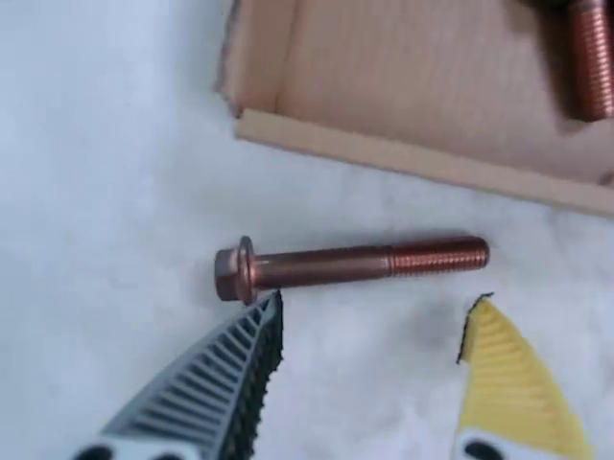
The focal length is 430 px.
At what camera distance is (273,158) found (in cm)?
15.3

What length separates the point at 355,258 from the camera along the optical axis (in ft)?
0.504

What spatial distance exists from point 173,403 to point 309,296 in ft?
0.255

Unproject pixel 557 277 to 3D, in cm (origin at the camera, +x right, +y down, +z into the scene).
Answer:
(10.2, 1.9, 17.7)

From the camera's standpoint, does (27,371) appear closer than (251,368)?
No

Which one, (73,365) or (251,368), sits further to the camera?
(73,365)

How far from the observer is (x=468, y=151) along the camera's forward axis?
16.4 cm

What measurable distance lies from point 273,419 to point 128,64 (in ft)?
0.445

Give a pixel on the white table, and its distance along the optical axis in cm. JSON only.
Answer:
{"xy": [105, 145], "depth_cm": 14.6}

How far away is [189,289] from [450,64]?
0.126 m

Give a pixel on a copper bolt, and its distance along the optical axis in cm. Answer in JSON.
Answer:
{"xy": [350, 266], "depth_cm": 15.3}

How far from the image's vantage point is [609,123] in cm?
17.4

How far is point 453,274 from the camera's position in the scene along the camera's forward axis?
6.65 inches

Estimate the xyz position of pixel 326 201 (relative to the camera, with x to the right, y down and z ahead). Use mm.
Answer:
(7, -11, 159)

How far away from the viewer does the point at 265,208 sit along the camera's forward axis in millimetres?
154

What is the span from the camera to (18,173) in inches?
5.62

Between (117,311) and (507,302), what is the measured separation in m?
0.148

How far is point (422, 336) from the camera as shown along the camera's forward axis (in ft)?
0.558

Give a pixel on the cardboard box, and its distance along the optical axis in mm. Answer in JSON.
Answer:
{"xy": [413, 163], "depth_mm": 128}
